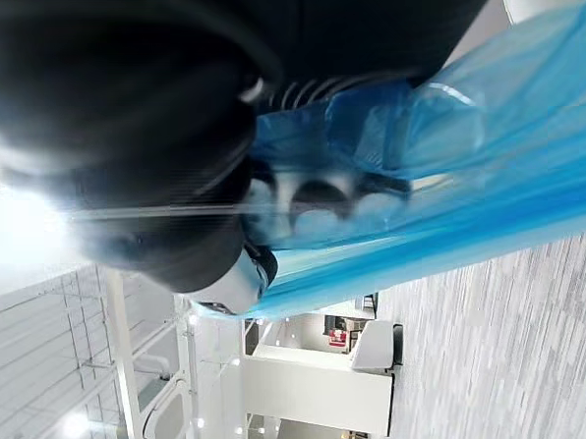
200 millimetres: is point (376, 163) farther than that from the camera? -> no
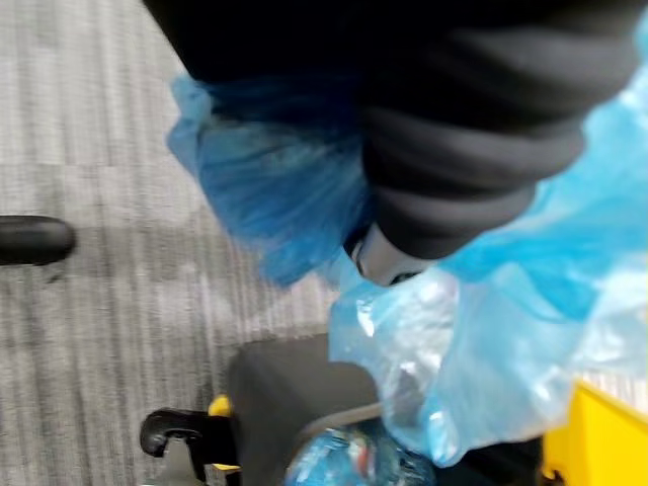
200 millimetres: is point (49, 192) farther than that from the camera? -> yes
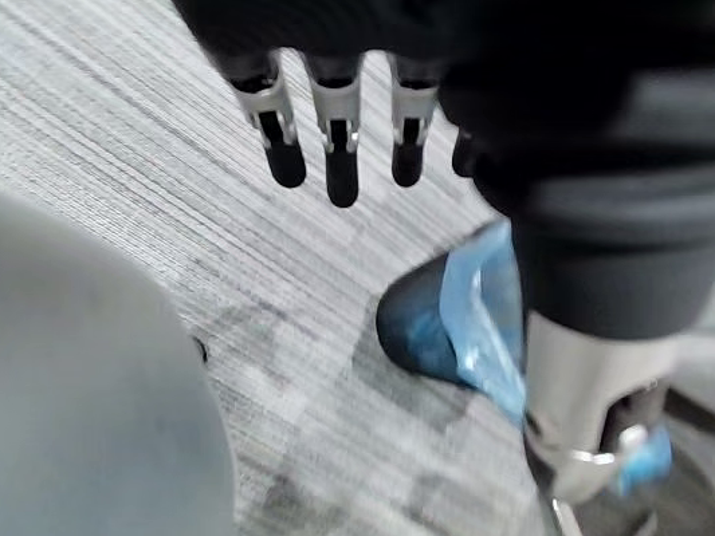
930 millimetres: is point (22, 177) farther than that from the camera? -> no
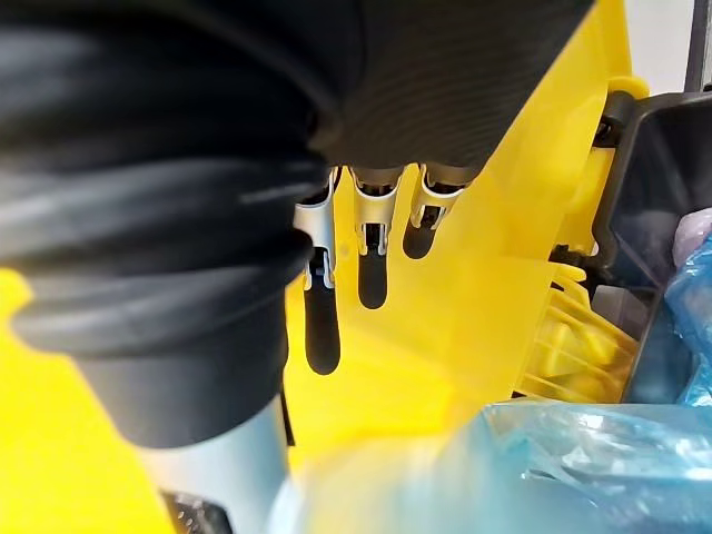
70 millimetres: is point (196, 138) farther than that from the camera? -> no
